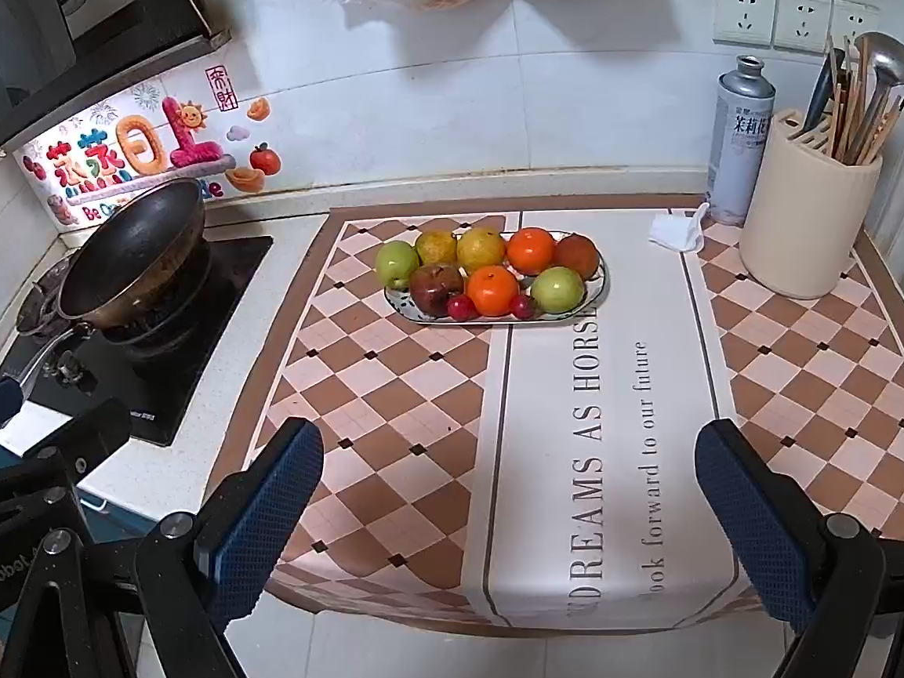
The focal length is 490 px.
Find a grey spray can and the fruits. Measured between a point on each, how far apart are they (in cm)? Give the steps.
Grey spray can: pixel (738, 139), depth ≈ 55.7 cm
Fruits: pixel (483, 257), depth ≈ 58.5 cm
Difference across the image ≈ 36.3 cm
Depth difference = 58.5 − 55.7 = 2.8 cm
Straight-line distance = √(difference across the image² + depth difference²) = √(36.3² + 2.8²) = 36.4 cm
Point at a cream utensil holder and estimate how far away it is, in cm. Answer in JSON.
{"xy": [801, 233], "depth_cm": 48.2}
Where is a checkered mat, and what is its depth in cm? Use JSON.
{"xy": [384, 422], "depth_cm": 49.3}
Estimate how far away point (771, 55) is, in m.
0.533
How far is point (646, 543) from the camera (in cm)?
37.3
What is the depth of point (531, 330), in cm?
56.1
